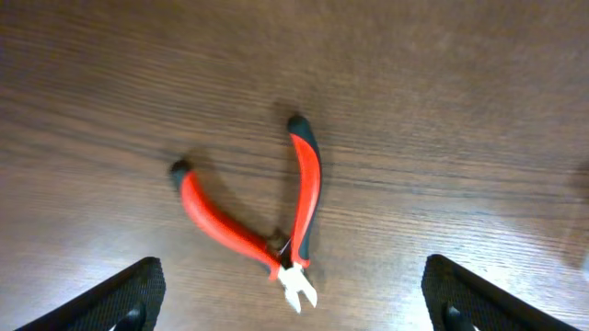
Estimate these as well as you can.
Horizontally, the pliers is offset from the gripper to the left.
